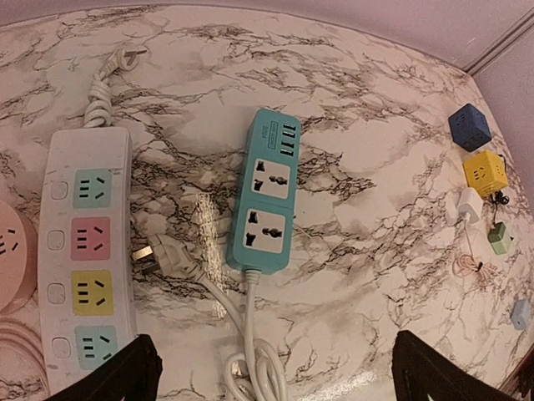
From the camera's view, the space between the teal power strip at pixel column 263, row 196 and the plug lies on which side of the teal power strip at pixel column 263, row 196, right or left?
left
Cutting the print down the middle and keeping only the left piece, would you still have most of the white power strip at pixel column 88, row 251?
yes
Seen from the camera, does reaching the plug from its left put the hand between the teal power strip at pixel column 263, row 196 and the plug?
no
